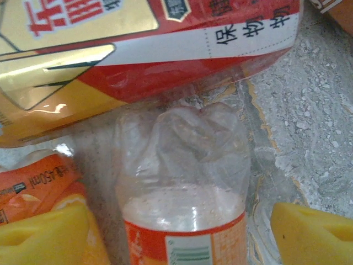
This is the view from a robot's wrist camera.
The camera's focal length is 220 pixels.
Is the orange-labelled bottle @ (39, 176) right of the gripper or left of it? left
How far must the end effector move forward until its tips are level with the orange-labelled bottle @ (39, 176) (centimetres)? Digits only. 0.7
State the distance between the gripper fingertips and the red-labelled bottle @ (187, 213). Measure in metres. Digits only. 0.016
